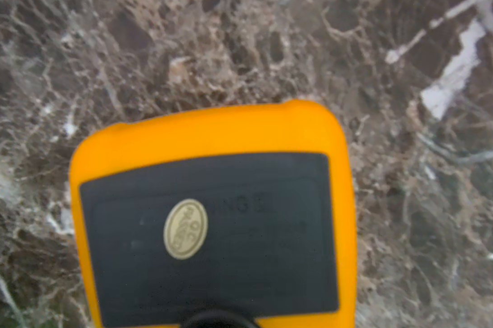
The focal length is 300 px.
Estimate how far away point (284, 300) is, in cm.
6.1
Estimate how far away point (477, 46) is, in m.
0.088
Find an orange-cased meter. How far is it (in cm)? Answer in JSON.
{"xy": [214, 216], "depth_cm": 6.0}
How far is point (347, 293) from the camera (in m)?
0.062
